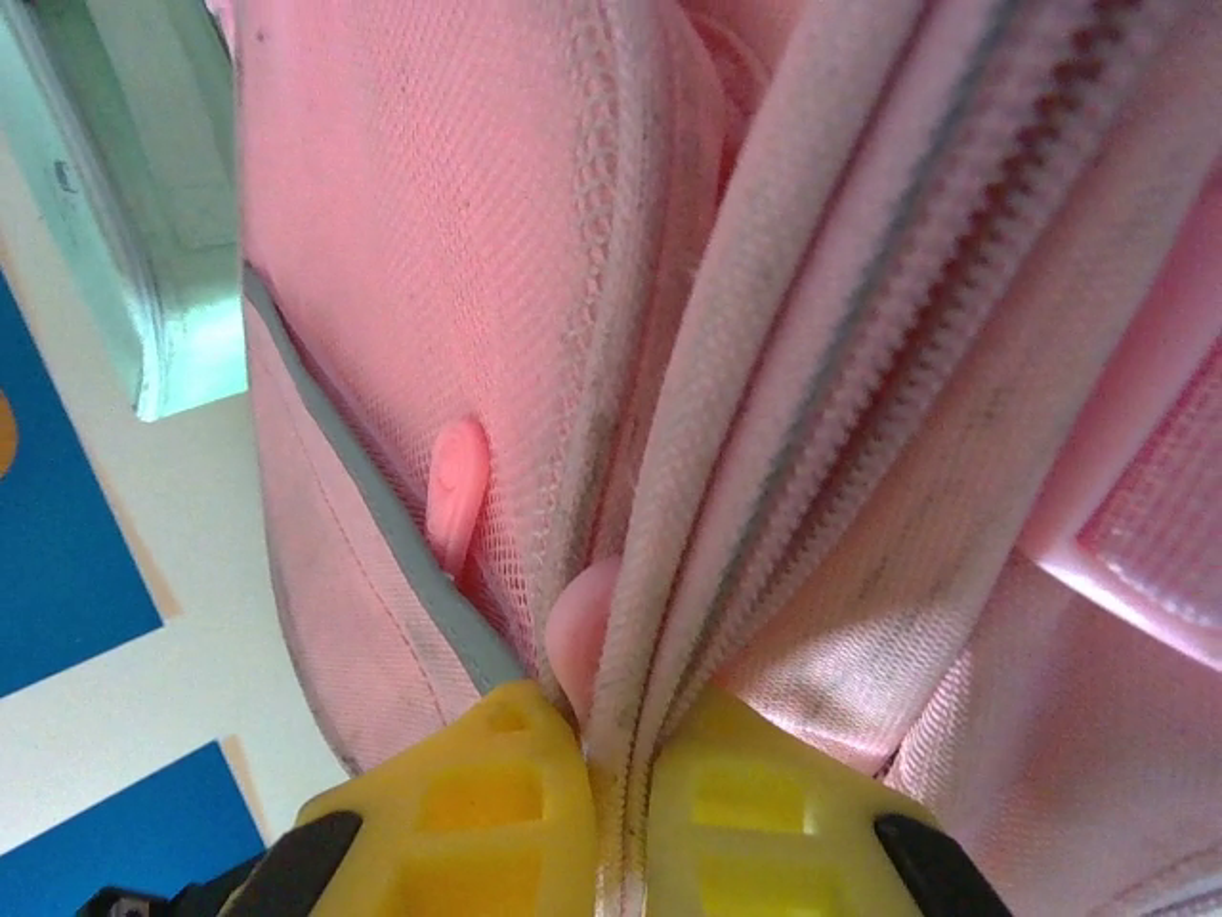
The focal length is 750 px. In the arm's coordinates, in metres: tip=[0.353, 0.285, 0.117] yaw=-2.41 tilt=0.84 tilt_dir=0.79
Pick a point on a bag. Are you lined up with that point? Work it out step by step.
Bag: pixel (774, 287)
Where the gripper would land, going straight down: (643, 709)
Error right in the picture ~ 0.011 m
Error up in the picture ~ 0.057 m
Picture right, in the arm's axes = (cos(yaw), sin(yaw)) = (cos(-2.41), sin(-2.41)) = (-0.744, -0.668)
Picture up, in the arm's axes = (-sin(yaw), cos(yaw)) = (0.668, -0.744)
Move = error right * picture right + error up * picture up = 0.011 * (-0.744, -0.668) + 0.057 * (0.668, -0.744) = (0.030, -0.050) m
Target = tip + move = (0.353, 0.285) + (0.030, -0.050) = (0.383, 0.235) m
Distance to move = sqrt(0.030**2 + (-0.050)**2) = 0.058 m
Lined up (within 0.02 m)? 0.058 >= 0.02, so no
